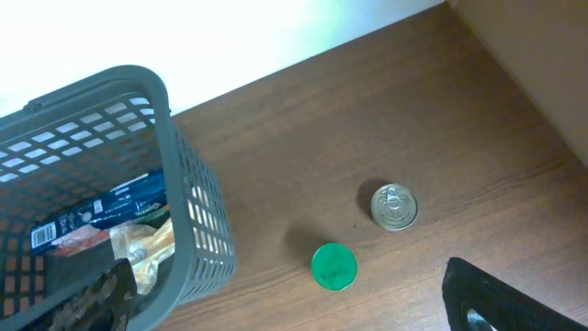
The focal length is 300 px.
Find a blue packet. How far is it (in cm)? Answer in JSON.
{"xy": [74, 231], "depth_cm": 49.9}
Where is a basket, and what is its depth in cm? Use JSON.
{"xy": [93, 134], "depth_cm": 43.2}
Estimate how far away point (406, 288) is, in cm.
47.4
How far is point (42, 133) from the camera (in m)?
0.403
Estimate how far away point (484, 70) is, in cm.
58.7
